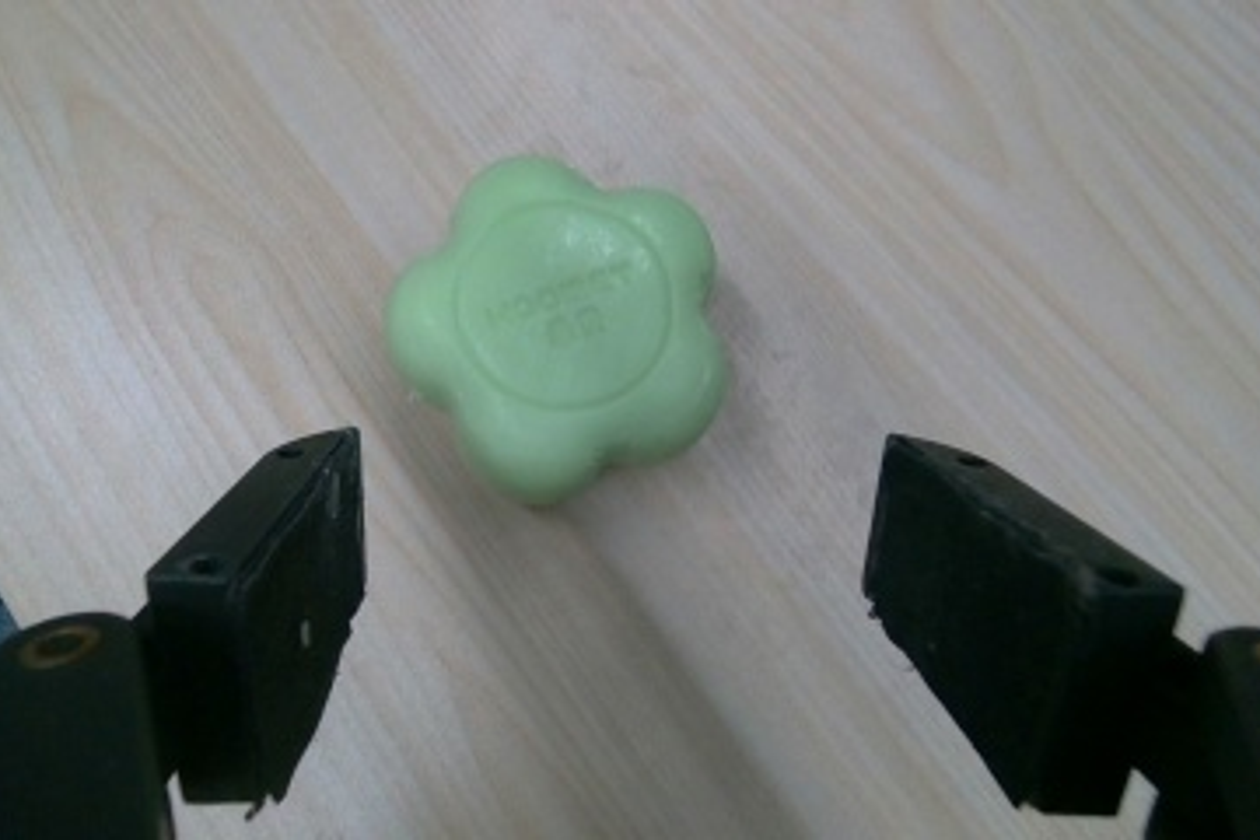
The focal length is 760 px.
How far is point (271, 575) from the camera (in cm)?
7.0
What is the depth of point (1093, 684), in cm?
6.6
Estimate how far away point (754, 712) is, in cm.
15.8
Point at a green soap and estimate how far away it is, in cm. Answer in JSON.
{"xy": [551, 334], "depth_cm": 13.4}
